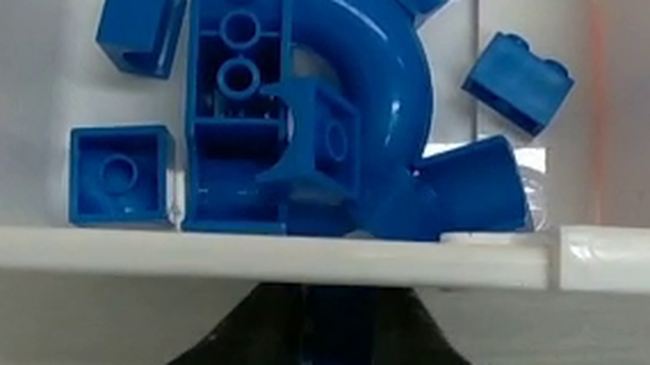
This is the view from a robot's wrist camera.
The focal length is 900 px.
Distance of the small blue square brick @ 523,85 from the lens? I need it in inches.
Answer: 6 inches
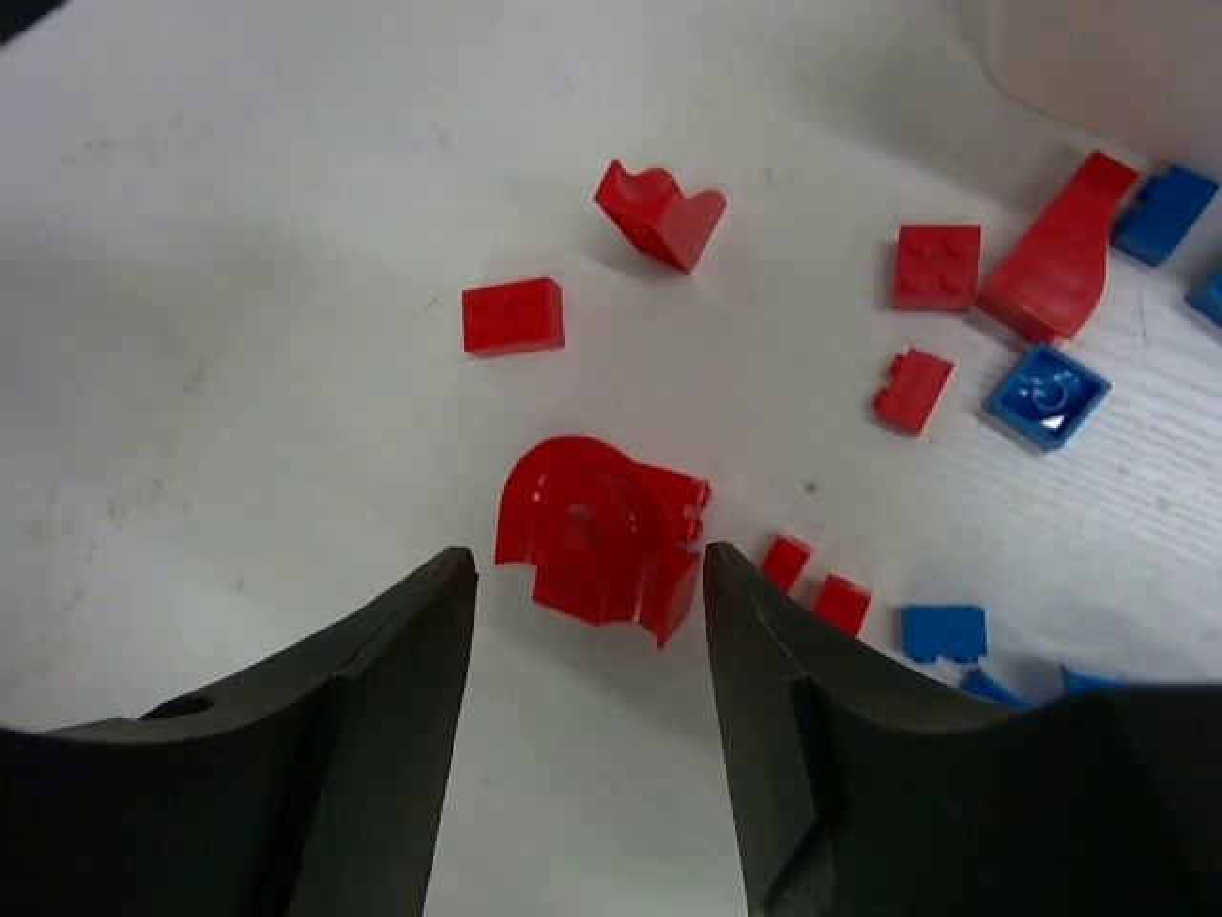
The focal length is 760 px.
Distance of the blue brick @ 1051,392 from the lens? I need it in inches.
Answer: 6 inches
